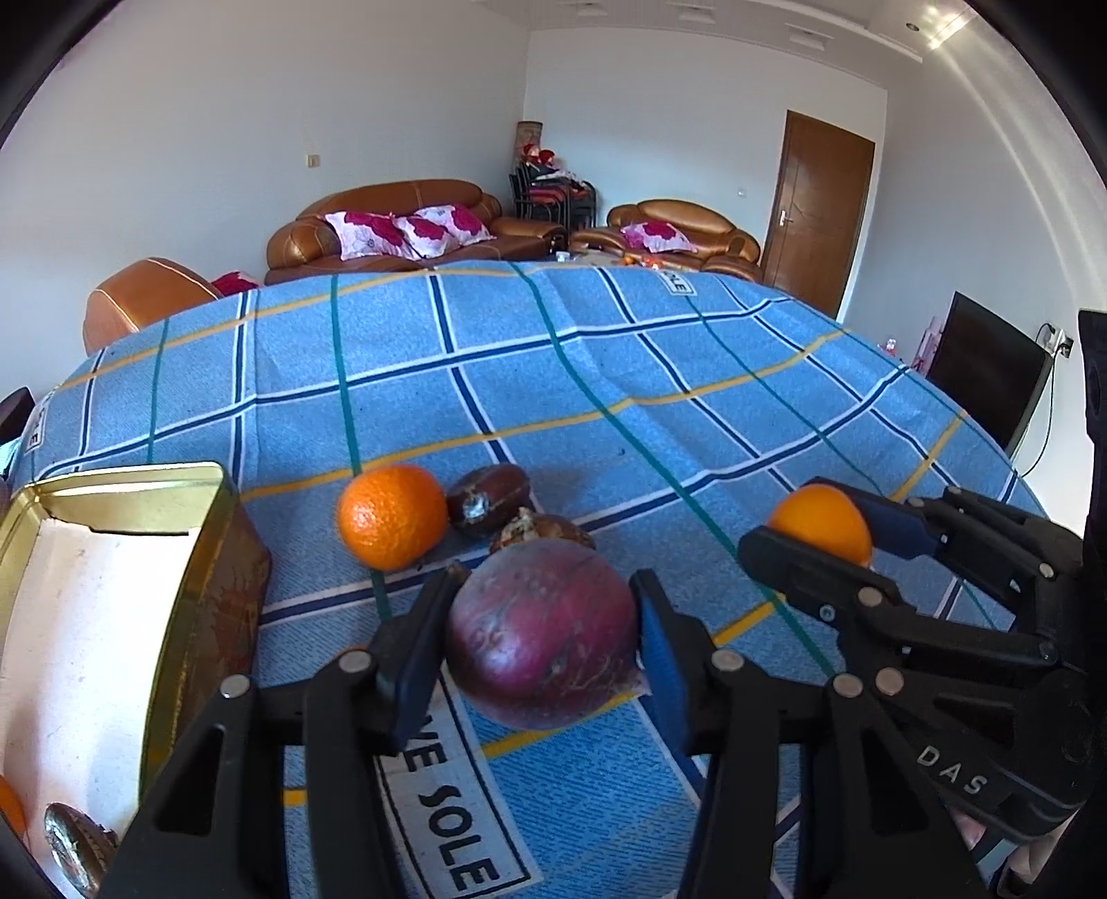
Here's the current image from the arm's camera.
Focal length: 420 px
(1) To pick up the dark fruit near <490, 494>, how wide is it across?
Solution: around 3.8 centimetres
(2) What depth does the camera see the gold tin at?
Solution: around 9.8 centimetres
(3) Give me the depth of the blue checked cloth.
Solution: around 27.8 centimetres
